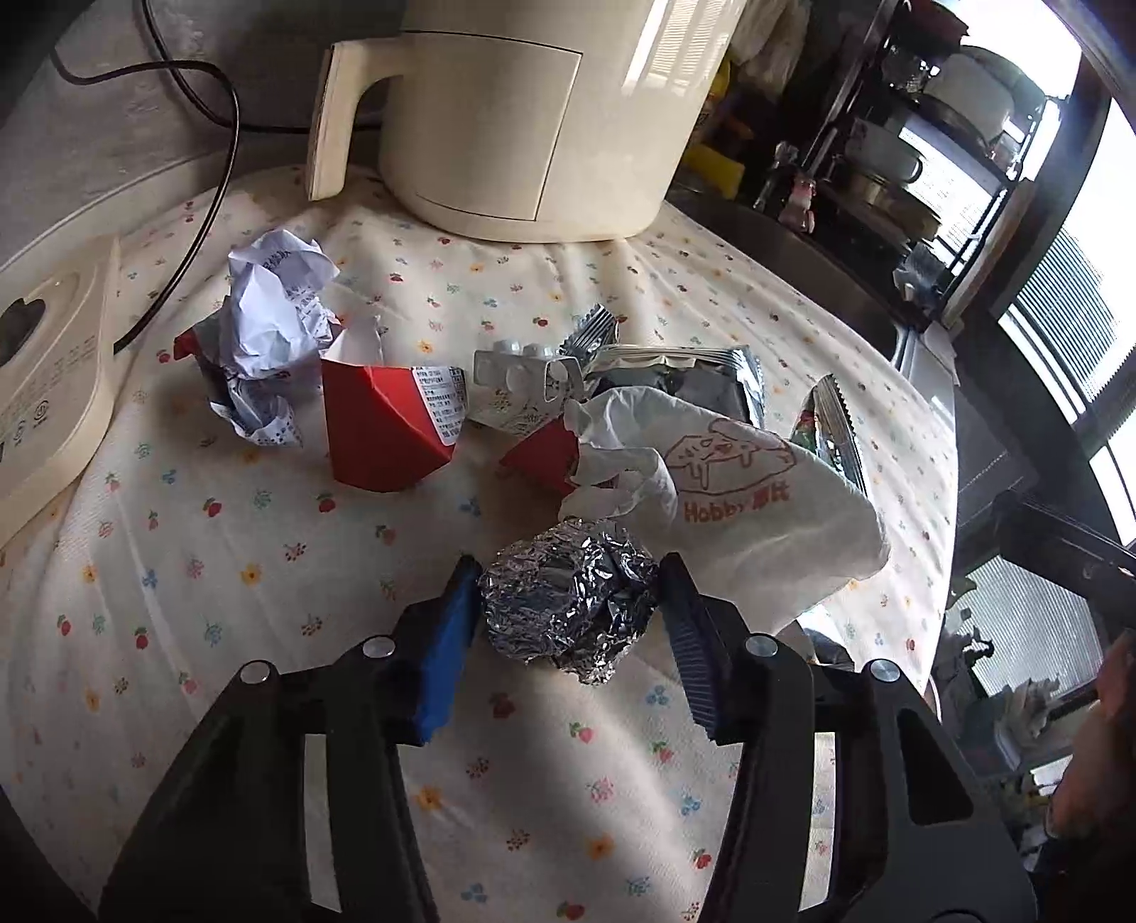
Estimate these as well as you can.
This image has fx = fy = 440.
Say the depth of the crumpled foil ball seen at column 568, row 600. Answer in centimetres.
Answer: 10.4
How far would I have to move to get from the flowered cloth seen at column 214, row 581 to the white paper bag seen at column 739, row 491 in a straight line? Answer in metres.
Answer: 0.165
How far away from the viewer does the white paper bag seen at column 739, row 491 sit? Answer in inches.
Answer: 4.5
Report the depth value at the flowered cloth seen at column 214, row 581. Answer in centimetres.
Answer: 10.2
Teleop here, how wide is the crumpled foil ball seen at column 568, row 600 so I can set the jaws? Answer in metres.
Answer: 0.044
